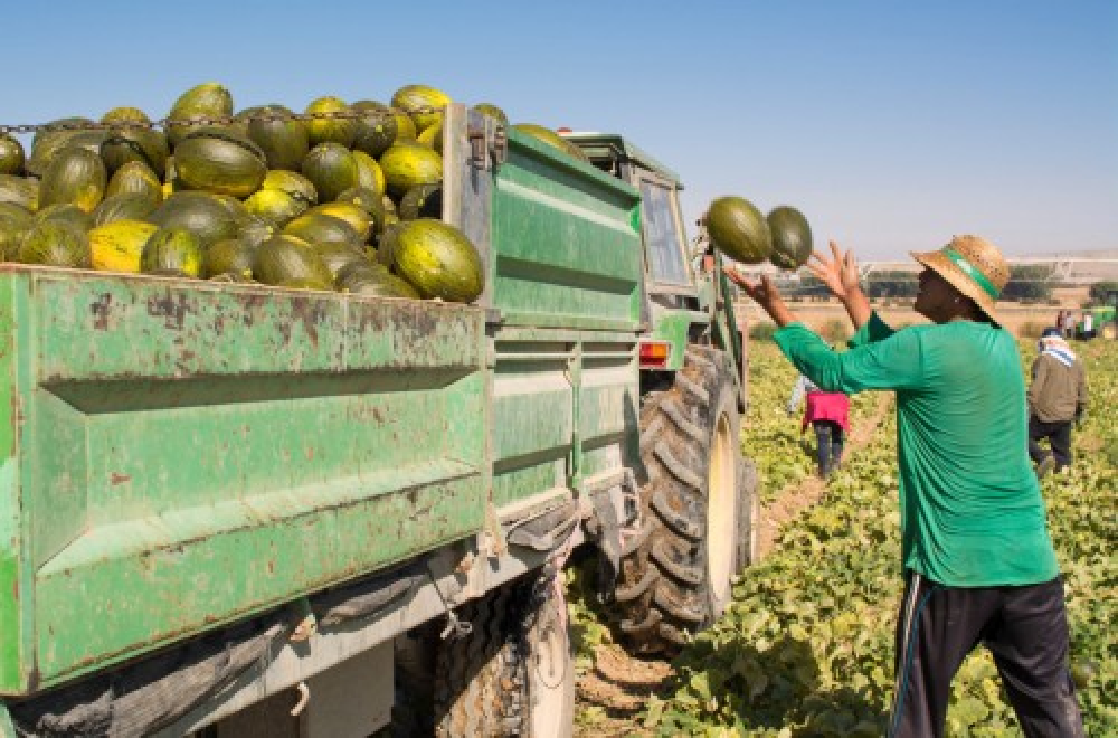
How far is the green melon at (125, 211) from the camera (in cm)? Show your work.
Edge pixels: (95, 211), (158, 204)
True span ~ 21.6 cm
Apparent span = sqrt((158 - 95)**2 + (211 - 204)**2) = 63 px
Focal length ~ 1220 px
Distance = focal length * true span / apparent span = 1220 * 21.6 / 63 = 418.3 cm
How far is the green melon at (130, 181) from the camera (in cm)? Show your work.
Edge pixels: (106, 186), (163, 186)
True span ~ 20.7 cm
Apparent span = 163 - 106 = 57 px
Distance = focal length * true span / apparent span = 1220 * 20.7 / 57 = 443.1 cm
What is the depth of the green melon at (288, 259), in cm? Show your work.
Edge pixels: (253, 267), (333, 275)
True span ~ 24.4 cm
Apparent span = sqrt((333 - 253)**2 + (275 - 267)**2) = 80 px
Distance = focal length * true span / apparent span = 1220 * 24.4 / 80 = 372.1 cm
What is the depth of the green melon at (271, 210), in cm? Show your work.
Edge pixels: (249, 196), (300, 215)
True span ~ 20.4 cm
Apparent span = sqrt((300 - 249)**2 + (215 - 196)**2) = 54 px
Distance = focal length * true span / apparent span = 1220 * 20.4 / 54 = 460.9 cm
